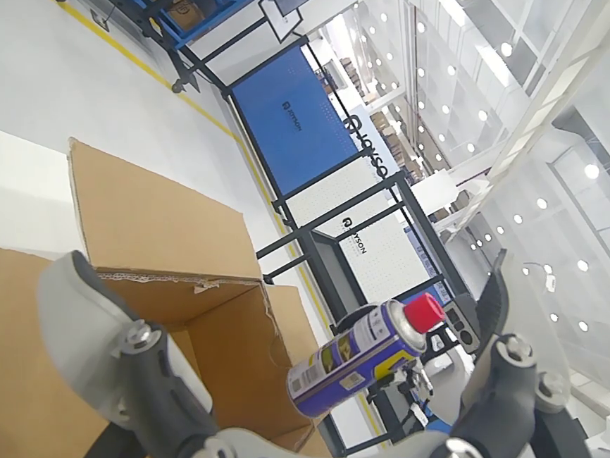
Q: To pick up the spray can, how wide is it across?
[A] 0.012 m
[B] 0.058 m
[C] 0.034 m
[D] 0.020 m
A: B
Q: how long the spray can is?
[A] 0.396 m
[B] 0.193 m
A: B
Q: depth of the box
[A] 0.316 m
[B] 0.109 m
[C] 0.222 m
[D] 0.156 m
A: D
